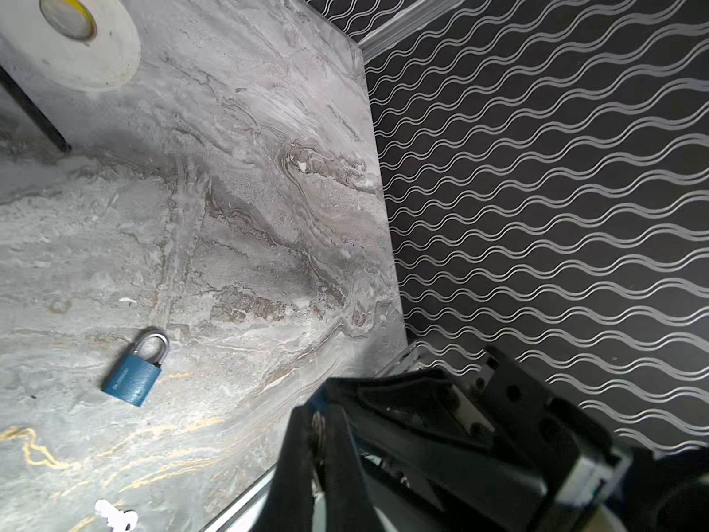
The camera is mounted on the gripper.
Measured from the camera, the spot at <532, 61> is 59 cm away.
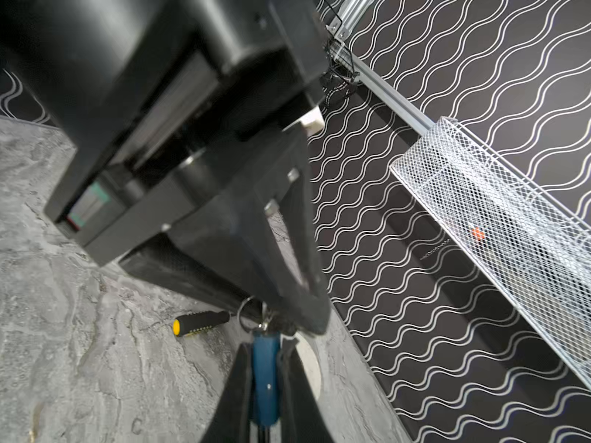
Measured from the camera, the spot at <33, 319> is 24 cm away.
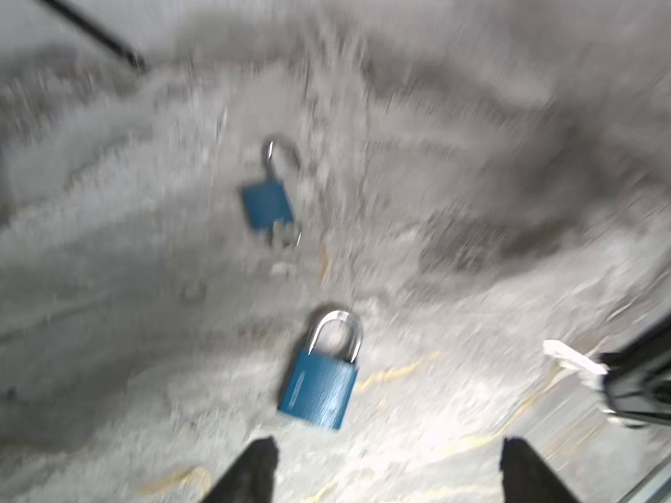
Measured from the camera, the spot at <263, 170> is 25 cm away.
